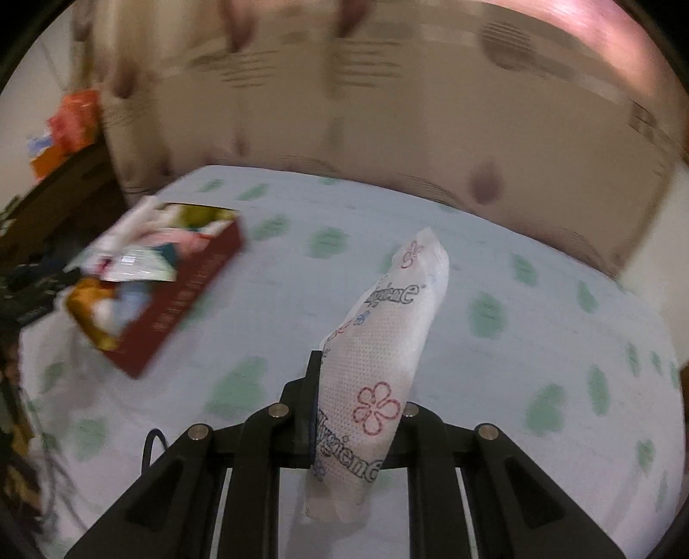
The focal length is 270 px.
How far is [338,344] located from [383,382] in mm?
26

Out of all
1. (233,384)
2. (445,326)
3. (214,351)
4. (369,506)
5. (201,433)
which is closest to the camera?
(201,433)

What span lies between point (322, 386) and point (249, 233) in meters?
0.32

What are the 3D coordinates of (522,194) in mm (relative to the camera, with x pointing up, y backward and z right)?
(152, -323, 279)

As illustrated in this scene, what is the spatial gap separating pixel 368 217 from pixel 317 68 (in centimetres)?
27.0

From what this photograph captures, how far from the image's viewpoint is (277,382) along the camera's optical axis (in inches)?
8.43

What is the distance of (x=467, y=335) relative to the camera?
0.806ft

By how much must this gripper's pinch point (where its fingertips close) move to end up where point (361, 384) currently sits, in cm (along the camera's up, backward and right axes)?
(0.9, 5.4, 0.4)

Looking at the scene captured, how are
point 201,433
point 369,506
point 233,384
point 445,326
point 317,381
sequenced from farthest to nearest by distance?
point 445,326 > point 233,384 > point 369,506 > point 317,381 > point 201,433

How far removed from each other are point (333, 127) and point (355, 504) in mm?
479

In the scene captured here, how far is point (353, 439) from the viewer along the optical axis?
0.07 m

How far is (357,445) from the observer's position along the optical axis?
0.07 metres

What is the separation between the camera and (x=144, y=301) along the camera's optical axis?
0.734 feet

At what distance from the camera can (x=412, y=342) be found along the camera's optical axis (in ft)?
0.25

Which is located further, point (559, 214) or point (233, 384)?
point (559, 214)

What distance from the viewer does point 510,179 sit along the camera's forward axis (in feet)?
1.05

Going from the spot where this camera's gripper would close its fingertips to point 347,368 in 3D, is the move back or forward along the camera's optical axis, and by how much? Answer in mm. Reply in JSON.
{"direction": "back", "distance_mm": 47}

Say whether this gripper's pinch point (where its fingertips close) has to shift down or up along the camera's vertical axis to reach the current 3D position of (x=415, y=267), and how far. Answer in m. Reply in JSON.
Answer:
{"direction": "up", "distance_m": 0.045}

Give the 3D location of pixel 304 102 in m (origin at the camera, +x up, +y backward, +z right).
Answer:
(0.330, -0.372, -0.067)

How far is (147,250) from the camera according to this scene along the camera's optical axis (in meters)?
0.22

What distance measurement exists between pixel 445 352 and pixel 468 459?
0.588 feet

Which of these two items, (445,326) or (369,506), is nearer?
(369,506)

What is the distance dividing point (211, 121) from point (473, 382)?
27.88 inches

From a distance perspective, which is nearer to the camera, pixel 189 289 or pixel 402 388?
pixel 402 388

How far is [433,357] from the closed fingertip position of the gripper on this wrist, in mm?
133

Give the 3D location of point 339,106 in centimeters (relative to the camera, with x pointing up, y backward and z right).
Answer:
(29.8, -35.2, -0.5)

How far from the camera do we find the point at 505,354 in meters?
0.23
